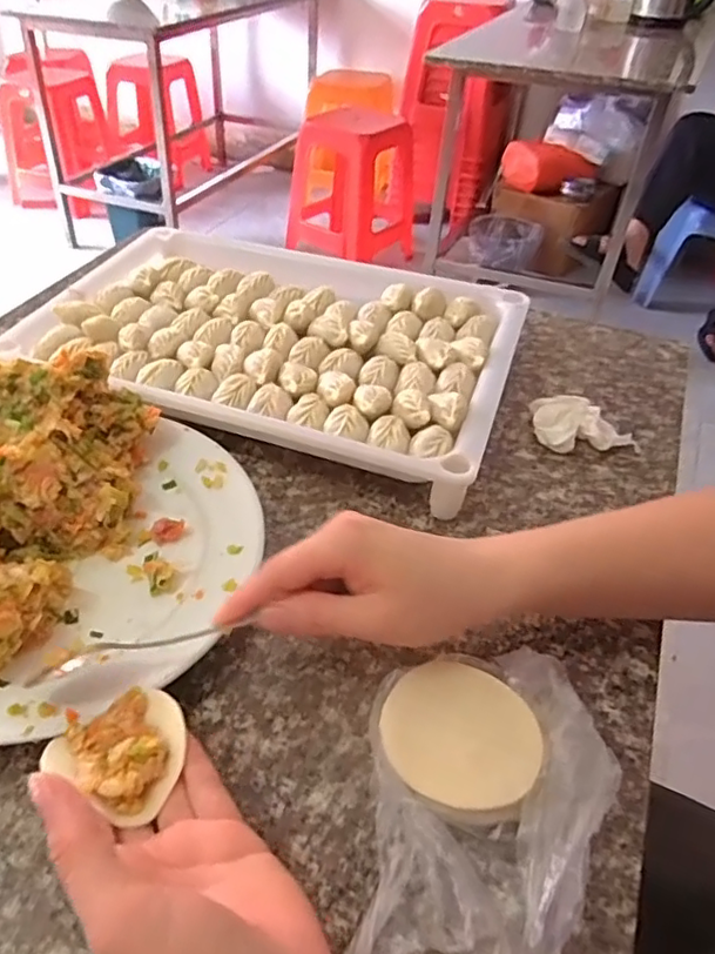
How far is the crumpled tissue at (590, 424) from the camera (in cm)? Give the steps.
Edges: (536, 439), (631, 434)
Physical span ≈ 7.1 cm
Span in pixels = √((631 - 536)² + (439 - 434)²) = 95 px
Focal length ≈ 680 px
Distance from the camera = focal length × physical span / span in pixels = 680 × 7.1 / 95 = 50.8 cm
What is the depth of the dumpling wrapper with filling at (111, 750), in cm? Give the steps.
Edges: (170, 695), (91, 803)
Physical span ≈ 6.0 cm
Span in pixels = √((170 - 91)² + (803 - 695)²) = 134 px
Distance from the camera = focal length × physical span / span in pixels = 680 × 6.0 / 134 = 30.4 cm
